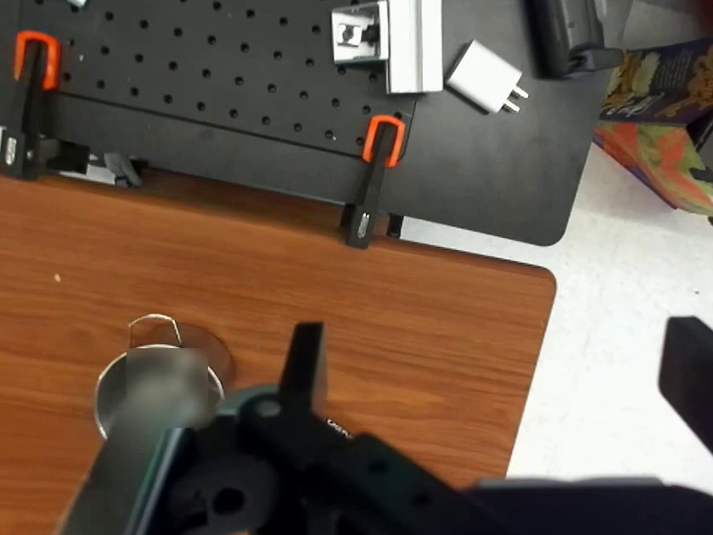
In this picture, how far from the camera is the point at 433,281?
Approximately 52.2 centimeters.

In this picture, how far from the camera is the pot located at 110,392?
Approximately 47.6 centimeters.

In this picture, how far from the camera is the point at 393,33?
Approximately 45.5 centimeters.

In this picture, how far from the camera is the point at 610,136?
Approximately 118.1 centimeters.

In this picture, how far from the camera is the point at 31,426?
Approximately 54.7 centimeters.

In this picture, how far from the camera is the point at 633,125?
Approximately 100.8 centimeters.

